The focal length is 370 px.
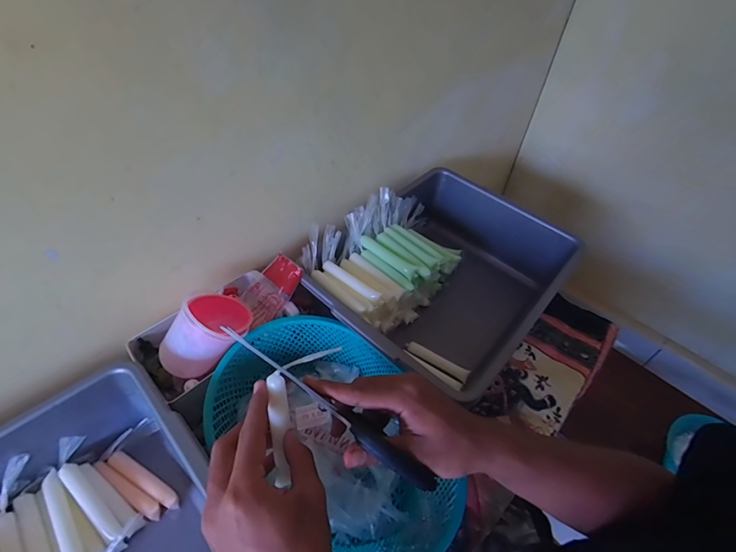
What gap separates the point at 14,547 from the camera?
0.370 metres

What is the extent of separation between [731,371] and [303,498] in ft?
3.971

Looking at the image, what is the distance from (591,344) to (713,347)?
2.067ft

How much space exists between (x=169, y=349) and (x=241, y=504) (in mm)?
266

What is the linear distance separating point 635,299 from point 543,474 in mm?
927

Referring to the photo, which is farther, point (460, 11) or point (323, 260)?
point (460, 11)

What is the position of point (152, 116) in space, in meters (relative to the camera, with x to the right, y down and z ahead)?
(-0.209, -0.155, 0.363)

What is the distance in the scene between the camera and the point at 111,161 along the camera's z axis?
0.359 metres

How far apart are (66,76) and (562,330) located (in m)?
0.718

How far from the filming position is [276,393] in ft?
1.054

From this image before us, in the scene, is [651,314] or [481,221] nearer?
[481,221]

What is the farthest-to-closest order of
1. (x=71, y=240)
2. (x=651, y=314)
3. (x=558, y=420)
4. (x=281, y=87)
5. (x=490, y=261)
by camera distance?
(x=651, y=314), (x=490, y=261), (x=558, y=420), (x=281, y=87), (x=71, y=240)

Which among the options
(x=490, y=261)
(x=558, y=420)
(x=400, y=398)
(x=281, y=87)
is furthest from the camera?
(x=490, y=261)

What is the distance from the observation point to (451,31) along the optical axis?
0.730 m

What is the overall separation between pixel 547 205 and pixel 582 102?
0.322 m

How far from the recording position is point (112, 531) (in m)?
0.392

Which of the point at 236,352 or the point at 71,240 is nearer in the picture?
the point at 71,240

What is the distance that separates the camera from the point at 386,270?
0.567 m

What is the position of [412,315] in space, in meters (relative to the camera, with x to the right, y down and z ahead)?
(0.073, 0.065, 0.618)

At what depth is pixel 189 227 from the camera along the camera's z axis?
457mm

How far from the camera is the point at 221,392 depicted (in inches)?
17.41

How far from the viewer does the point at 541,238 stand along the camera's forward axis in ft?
2.145

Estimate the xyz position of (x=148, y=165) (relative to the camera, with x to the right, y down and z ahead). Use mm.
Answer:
(-226, -113, 385)
